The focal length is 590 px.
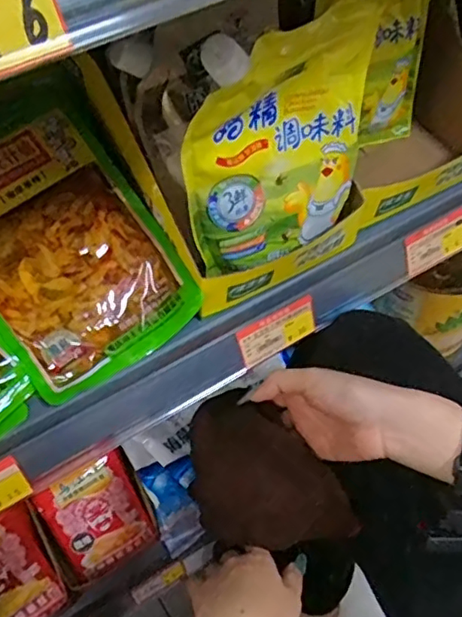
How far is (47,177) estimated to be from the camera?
427 millimetres

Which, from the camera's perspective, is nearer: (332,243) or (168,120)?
(168,120)

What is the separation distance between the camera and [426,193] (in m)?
0.487

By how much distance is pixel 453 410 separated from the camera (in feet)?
1.240

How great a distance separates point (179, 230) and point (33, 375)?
0.466 feet

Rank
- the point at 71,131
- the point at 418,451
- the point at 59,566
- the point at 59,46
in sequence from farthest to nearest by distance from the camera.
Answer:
1. the point at 59,566
2. the point at 71,131
3. the point at 418,451
4. the point at 59,46

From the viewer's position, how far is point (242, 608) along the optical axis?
348 mm

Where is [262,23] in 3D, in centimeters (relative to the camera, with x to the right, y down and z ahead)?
(2.0, -18.4, 39.5)

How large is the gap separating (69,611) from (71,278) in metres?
0.438

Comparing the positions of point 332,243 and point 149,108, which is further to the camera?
point 332,243

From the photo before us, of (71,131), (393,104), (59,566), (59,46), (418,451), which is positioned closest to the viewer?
(59,46)

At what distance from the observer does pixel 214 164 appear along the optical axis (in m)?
0.373

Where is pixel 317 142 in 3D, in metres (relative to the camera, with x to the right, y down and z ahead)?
(0.057, -0.109, 0.398)

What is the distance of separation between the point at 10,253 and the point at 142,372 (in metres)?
0.125

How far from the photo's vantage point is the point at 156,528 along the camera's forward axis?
681 millimetres

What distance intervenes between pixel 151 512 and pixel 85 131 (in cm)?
44.2

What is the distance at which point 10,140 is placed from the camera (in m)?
0.425

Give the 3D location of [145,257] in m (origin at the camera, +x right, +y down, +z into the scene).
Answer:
(-0.063, -0.037, 0.435)

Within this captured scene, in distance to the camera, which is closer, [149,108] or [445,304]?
[149,108]

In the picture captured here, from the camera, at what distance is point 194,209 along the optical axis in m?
0.396

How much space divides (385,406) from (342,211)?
15.1cm

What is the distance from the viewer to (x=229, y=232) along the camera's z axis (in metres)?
0.411

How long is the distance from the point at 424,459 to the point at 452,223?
223 mm
